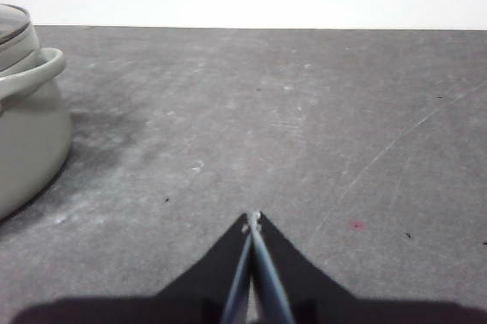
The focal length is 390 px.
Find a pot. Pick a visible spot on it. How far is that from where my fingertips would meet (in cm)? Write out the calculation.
Where the fingertips would meet: at (252, 222), depth: about 13.4 cm
Pot: at (19, 118), depth: about 29.5 cm
Ahead = object depth - fingertip depth = 29.5 - 13.4 = 16.1 cm
Right of the fingertips: about -17.5 cm
Down from the fingertips: about -4.7 cm
Straight-line distance = sqrt(ahead^2 + right^2 + down^2) = sqrt(16.1^2 + (-17.5)^2 + (-4.7)^2) = 24.2 cm
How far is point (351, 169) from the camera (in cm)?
35.7
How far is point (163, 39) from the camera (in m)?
0.74
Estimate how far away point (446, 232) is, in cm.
28.7
